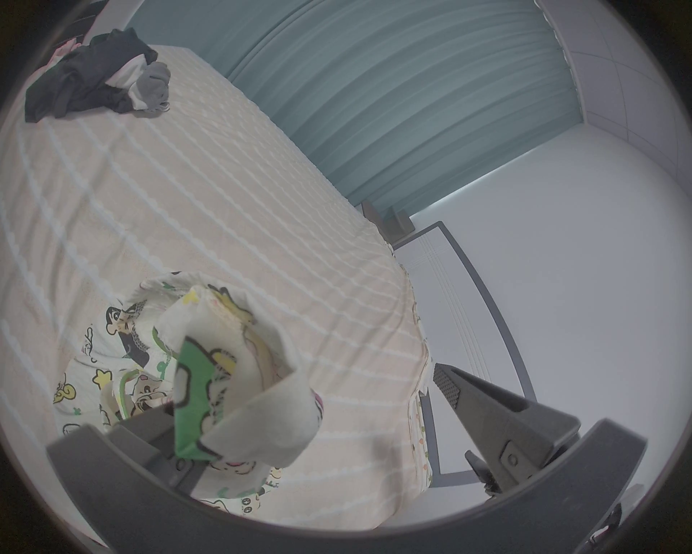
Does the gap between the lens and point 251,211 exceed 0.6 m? no
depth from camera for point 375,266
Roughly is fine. 0.78 m
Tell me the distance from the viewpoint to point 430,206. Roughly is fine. 1.47 m
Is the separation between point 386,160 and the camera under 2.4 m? yes
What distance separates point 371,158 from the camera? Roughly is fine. 1.21 m
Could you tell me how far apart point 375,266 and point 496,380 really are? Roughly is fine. 0.71 m
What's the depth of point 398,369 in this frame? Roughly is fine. 0.53 m
